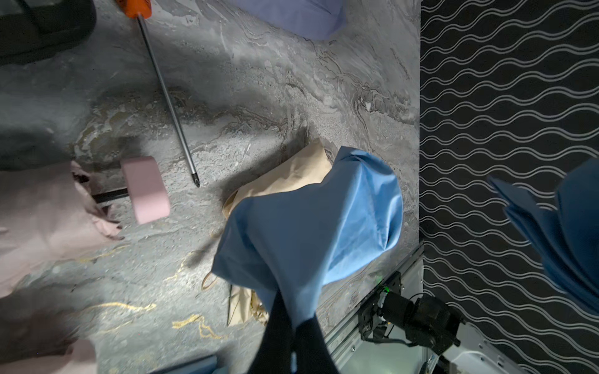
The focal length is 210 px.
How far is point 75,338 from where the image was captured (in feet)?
0.557

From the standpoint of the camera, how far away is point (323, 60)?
0.344m

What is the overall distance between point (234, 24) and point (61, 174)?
21.1cm

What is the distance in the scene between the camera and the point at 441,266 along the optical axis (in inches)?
26.90

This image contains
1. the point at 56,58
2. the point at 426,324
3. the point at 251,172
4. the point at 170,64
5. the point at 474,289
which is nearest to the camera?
the point at 56,58

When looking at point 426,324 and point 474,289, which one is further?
point 474,289

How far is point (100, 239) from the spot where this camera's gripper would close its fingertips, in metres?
0.129

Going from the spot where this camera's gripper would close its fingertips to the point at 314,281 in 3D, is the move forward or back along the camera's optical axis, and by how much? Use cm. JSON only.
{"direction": "back", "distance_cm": 1.8}

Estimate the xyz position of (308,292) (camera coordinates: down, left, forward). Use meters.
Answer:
(0.039, -0.005, 0.075)

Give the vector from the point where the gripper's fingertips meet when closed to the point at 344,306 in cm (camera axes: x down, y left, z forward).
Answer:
(19.7, -10.2, 33.1)

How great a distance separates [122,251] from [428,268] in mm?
839

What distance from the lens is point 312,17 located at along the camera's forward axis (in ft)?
0.858

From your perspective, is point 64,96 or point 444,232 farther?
point 444,232

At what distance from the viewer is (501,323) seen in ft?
1.906

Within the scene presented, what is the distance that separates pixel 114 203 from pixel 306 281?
0.192 m

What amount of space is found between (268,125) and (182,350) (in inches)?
10.26

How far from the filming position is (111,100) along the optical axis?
0.575 ft

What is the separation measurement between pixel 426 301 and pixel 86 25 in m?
0.621

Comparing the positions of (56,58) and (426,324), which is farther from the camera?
(426,324)

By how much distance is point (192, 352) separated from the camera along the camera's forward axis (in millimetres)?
232

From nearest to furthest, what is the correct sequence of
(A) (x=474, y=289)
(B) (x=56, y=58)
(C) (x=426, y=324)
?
(B) (x=56, y=58), (C) (x=426, y=324), (A) (x=474, y=289)

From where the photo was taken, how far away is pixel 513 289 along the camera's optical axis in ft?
1.820

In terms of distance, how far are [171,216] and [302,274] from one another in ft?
0.599

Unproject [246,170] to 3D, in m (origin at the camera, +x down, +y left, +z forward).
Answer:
(-0.008, 0.061, 0.262)

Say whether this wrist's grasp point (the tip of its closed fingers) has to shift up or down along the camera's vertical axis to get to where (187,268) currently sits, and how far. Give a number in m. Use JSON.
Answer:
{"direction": "down", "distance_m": 0.041}

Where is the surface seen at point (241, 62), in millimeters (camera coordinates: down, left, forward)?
(-128, 64, 250)

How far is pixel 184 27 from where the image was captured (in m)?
0.208
